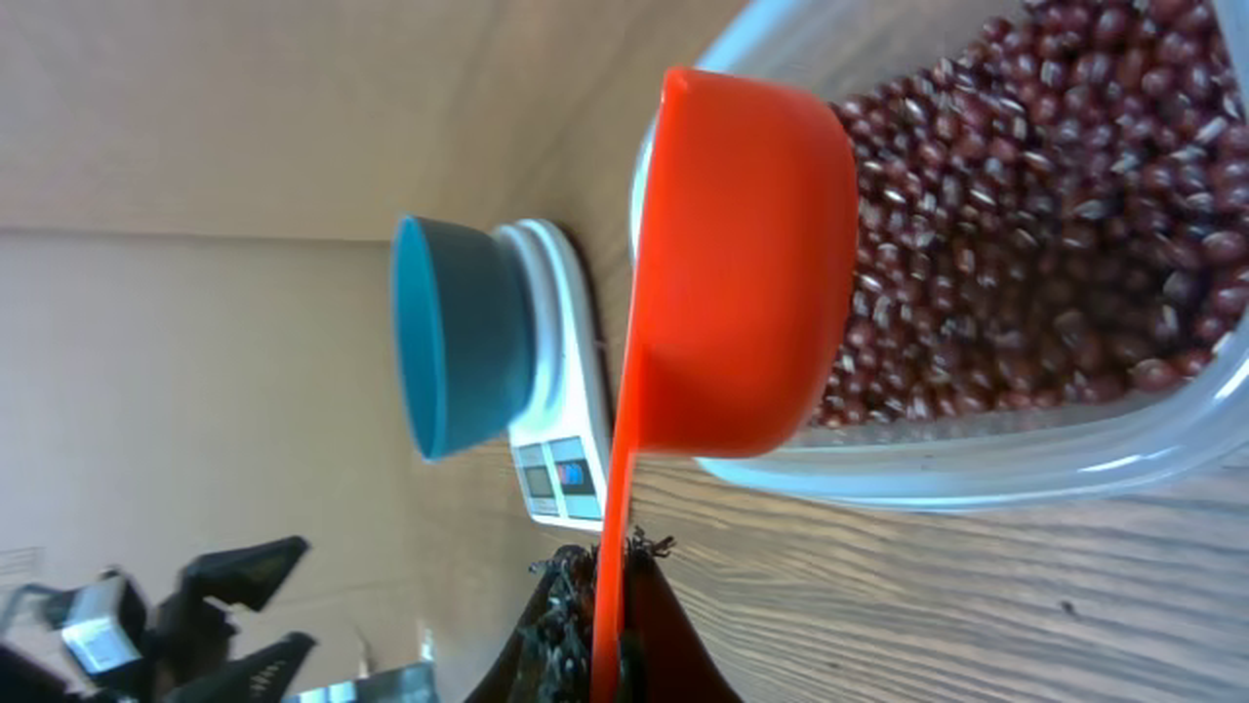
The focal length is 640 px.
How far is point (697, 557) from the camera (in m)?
0.33
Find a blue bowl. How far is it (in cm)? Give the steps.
Position in the image: (457, 276)
Endpoints: (452, 226), (476, 441)
Apparent size = √((476 − 452)² + (441 − 226)²) = 216 px
Actual size ≈ 13.5 cm
Distance from the camera = focal length × actual size ÷ apparent size = 640 × 13.5 ÷ 216 = 40.0 cm
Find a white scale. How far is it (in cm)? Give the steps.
Position in the image: (557, 430)
Endpoints: (544, 222), (565, 526)
Apparent size = √((565 − 544)² + (526 − 222)²) = 305 px
Actual size ≈ 21.1 cm
Distance from the camera = focal length × actual size ÷ apparent size = 640 × 21.1 ÷ 305 = 44.3 cm
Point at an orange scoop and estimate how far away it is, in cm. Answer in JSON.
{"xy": [738, 309], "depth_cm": 9.1}
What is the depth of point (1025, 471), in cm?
10.6
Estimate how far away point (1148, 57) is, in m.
0.12
